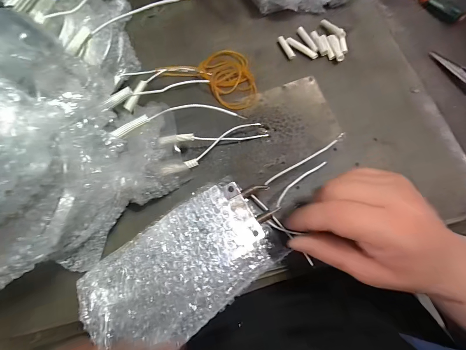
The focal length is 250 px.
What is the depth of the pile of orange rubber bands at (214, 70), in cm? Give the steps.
Endpoints: (162, 67), (245, 108)
True size ~ 10.6 cm
Size in the image = sqrt((245 - 162)**2 + (108 - 67)**2) = 93 px
Depth = focal length * true size / size in the image = 250 * 10.6 / 93 = 28.5 cm
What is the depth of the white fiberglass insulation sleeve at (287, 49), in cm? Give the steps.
Endpoints: (278, 36), (293, 58)
True size ~ 3.4 cm
Size in the image = sqrt((293 - 278)**2 + (58 - 36)**2) = 27 px
Depth = focal length * true size / size in the image = 250 * 3.4 / 27 = 31.5 cm
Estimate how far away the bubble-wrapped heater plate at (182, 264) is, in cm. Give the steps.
Endpoints: (90, 339), (253, 211)
True size ~ 17.3 cm
Size in the image = sqrt((253 - 90)**2 + (339 - 211)**2) = 207 px
Depth = focal length * true size / size in the image = 250 * 17.3 / 207 = 20.9 cm
